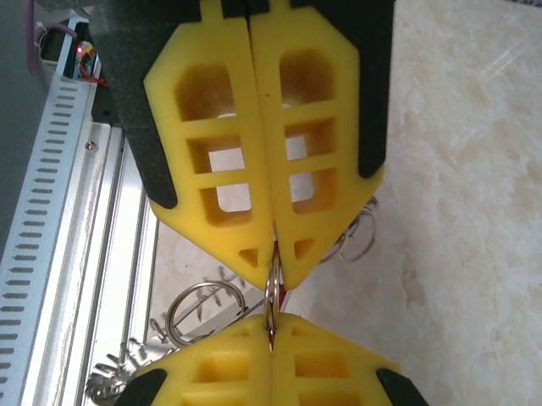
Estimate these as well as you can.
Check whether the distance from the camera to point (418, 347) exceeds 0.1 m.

yes

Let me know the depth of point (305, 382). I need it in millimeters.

approx. 60 mm

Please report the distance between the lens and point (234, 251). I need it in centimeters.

approx. 7.6 cm

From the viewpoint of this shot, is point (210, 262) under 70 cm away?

yes

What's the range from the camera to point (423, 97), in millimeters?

approx. 469 mm

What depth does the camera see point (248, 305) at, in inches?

approx. 12.5 in

